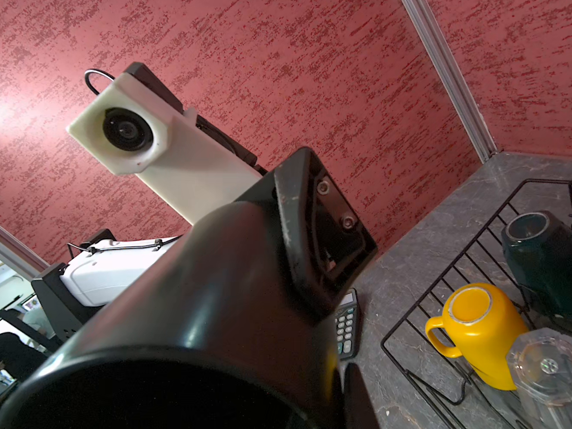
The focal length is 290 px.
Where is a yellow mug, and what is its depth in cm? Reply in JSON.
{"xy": [480, 321], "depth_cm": 32.0}
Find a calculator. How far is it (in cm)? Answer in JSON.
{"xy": [348, 314], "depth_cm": 64.2}
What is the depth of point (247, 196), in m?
0.153
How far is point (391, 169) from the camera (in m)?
0.782
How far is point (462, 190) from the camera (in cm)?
74.2
